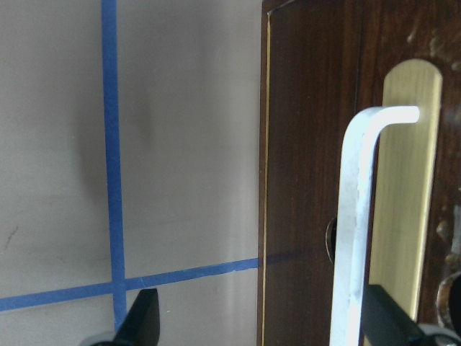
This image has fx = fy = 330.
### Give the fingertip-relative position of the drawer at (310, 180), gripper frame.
1.7 inches right, 1.7 inches up and 3.2 inches forward

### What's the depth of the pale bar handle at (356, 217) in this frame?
roughly 5.8 inches

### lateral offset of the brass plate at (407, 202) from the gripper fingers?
2.7 inches right

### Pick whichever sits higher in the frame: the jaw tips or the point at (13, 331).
the jaw tips

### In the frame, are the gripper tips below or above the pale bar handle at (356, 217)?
below

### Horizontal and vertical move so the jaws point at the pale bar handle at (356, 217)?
1.7 inches right and 1.6 inches up

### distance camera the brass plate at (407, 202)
roughly 6.1 inches

